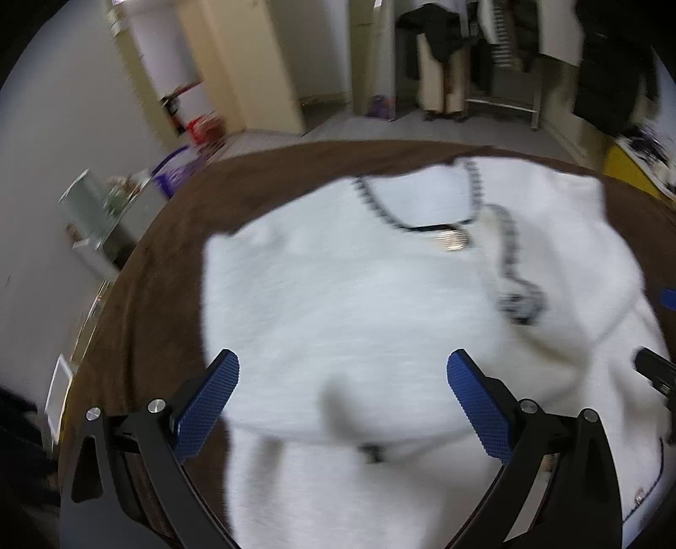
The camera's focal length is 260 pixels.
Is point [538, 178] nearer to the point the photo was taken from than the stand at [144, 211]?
Yes.
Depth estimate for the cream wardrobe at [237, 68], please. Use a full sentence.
The camera sees the cream wardrobe at [237, 68] at a depth of 130.4cm.
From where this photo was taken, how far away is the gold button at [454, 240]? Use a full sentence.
From the look of it, the gold button at [454, 240] is 23.1cm from the camera.
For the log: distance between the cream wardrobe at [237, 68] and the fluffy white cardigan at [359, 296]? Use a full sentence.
The straight-line distance between the cream wardrobe at [237, 68] and the fluffy white cardigan at [359, 296] is 205.5cm.
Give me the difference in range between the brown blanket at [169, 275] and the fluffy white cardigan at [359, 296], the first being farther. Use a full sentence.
Along the optical axis, the brown blanket at [169, 275] lies beyond the fluffy white cardigan at [359, 296] by 6.8cm.
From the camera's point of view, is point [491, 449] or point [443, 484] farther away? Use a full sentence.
Between point [443, 484] and point [491, 449], the one lying at greater depth is point [443, 484].
